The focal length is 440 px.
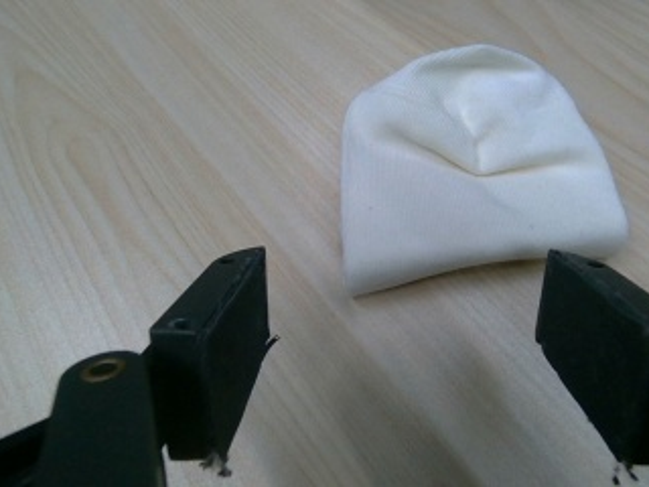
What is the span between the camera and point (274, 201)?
0.514ft

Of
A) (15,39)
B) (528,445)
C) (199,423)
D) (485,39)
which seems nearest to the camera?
(199,423)

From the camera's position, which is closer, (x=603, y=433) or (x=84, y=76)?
(x=603, y=433)

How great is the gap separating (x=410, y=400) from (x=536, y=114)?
0.322 feet

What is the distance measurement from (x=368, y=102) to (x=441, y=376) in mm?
91

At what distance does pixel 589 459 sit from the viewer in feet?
0.361

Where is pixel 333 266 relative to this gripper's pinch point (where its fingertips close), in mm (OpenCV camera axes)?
(-15, 1, 32)

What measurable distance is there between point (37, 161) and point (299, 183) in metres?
0.102

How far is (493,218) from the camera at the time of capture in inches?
5.13

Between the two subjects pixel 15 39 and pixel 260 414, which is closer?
pixel 260 414

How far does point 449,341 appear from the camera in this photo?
128 mm

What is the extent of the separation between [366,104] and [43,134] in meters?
0.129

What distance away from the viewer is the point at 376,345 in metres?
0.130

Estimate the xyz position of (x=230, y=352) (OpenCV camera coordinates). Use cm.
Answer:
(-1.6, 1.8, 7.5)

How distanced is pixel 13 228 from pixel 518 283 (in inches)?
6.81

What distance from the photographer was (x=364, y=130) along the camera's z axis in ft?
0.475

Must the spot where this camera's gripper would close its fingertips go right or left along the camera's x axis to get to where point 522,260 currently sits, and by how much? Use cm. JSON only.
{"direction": "right", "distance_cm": 4.6}

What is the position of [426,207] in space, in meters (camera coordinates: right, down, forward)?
(0.031, -0.011, 0.133)

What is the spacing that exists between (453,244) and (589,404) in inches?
2.43

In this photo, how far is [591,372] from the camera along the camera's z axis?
7.4 cm

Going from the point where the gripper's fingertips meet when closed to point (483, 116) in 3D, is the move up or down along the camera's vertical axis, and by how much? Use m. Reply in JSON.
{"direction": "up", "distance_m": 0.048}

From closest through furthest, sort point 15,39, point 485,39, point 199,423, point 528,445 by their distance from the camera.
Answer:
point 199,423
point 528,445
point 485,39
point 15,39

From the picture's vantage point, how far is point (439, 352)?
0.127 metres

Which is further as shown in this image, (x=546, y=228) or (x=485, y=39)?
(x=485, y=39)

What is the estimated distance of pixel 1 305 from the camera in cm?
15.0

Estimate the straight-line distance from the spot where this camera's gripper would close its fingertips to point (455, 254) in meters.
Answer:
0.027

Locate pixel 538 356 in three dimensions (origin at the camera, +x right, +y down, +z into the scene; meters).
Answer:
(0.062, 0.033, 0.123)
